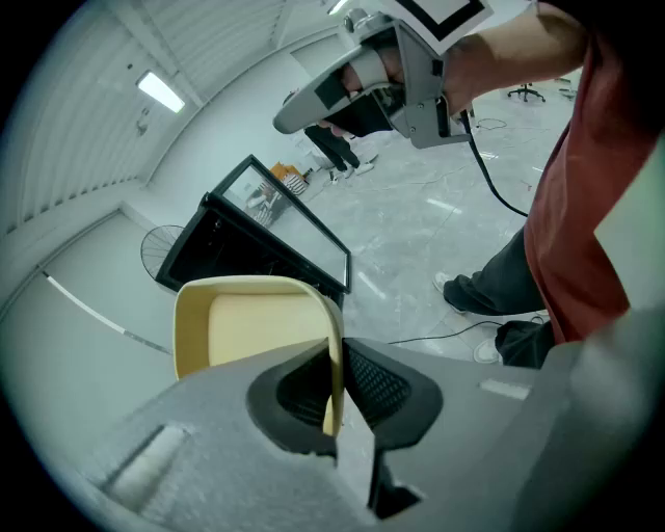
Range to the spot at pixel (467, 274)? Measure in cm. about 75.2 cm
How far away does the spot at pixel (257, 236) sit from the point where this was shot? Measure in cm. about 67.4 cm
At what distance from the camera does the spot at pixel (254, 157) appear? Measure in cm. about 69.5 cm
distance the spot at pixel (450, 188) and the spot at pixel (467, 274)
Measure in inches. about 31.5 in
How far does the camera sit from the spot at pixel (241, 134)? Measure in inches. about 91.9 in
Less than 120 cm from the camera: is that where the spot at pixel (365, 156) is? no
